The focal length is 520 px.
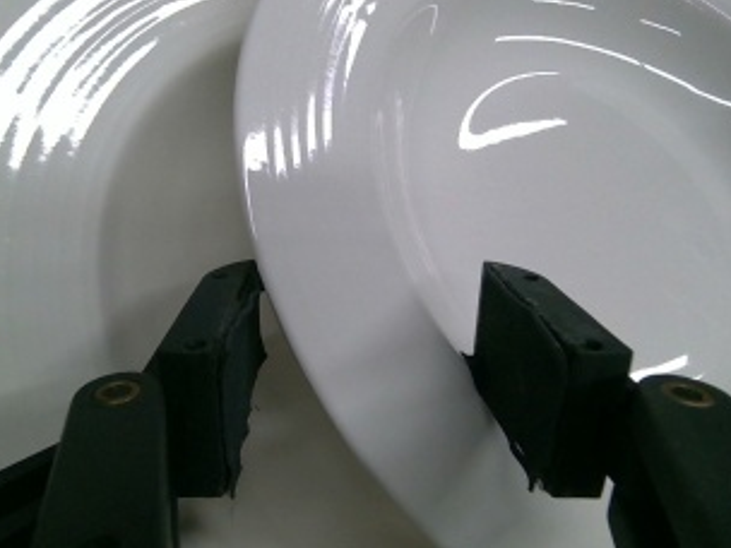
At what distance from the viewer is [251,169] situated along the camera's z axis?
0.088m

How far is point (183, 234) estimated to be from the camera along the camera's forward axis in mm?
120

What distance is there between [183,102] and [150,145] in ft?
0.045

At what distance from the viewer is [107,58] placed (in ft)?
0.338

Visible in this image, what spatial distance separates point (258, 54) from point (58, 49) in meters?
0.040

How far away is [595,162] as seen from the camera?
0.555 feet

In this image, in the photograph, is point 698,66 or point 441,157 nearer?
point 441,157

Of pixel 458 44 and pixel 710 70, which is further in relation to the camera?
pixel 710 70

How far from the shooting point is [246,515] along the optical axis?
10.9 centimetres

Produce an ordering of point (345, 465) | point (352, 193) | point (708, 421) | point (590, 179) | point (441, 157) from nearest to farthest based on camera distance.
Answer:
point (708, 421)
point (352, 193)
point (345, 465)
point (441, 157)
point (590, 179)

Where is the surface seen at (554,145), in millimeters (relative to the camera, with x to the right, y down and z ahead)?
(58, -40, 165)

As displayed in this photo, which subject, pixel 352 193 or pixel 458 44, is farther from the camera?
pixel 458 44

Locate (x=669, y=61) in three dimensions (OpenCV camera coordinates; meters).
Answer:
(0.099, -0.070, 0.178)

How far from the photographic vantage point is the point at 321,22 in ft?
0.336

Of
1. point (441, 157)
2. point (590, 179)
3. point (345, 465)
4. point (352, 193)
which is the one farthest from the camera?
point (590, 179)

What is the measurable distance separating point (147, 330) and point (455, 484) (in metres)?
0.070

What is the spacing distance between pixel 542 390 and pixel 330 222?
4.3 centimetres

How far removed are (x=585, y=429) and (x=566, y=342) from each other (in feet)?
0.040

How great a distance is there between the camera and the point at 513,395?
82mm

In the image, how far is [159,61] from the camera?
4.37 inches

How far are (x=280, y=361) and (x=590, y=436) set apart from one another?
0.063 m

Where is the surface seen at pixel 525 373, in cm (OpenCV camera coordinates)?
(2.3, 1.5, 7.9)

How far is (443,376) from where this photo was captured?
0.090 metres
